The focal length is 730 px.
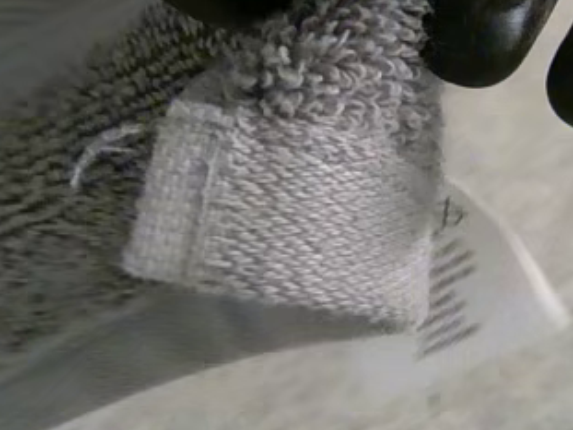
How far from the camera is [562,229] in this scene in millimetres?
583

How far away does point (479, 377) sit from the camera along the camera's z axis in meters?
0.57

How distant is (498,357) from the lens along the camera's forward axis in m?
0.58

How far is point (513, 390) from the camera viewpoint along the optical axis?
580 millimetres

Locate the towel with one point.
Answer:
[288,203]

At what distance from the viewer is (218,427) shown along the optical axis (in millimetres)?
540

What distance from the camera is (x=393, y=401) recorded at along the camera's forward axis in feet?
1.85

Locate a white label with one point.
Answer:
(481, 285)

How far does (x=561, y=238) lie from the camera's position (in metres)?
0.58

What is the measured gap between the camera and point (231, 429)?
54.1cm
